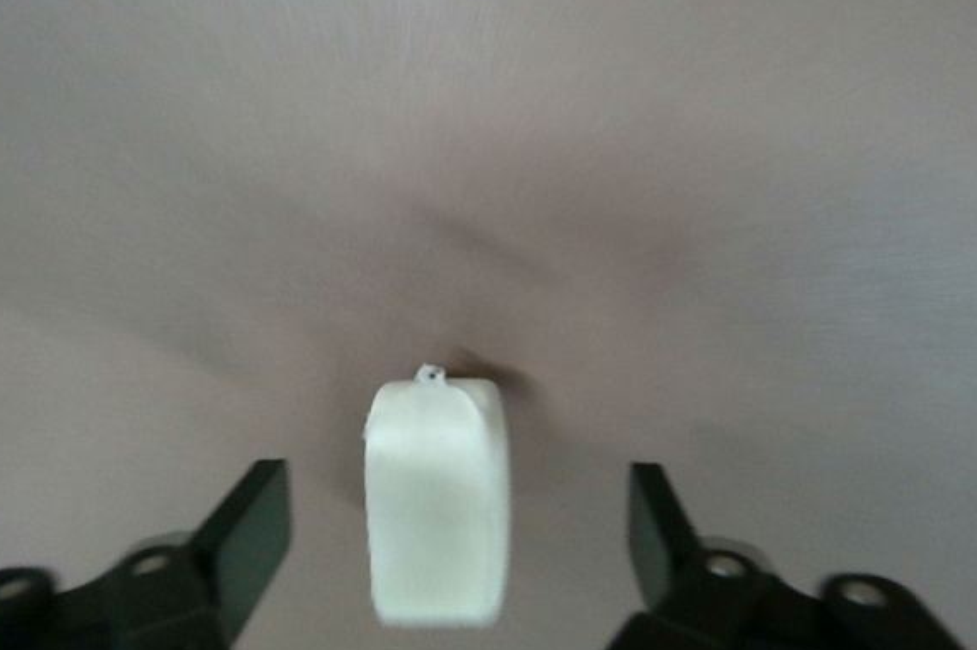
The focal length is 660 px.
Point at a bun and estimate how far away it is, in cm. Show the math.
Position in the image: (438, 497)
Opposite edges: (434, 368), (441, 626)
Apparent size = √((441 - 434)² + (626 - 368)²) = 258 px
True size ≈ 6.8 cm
Depth = focal length × true size / apparent size = 660 × 6.8 / 258 = 17.4 cm
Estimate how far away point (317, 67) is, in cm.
18.2
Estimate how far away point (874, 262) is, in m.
0.183
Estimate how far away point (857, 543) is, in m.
0.203
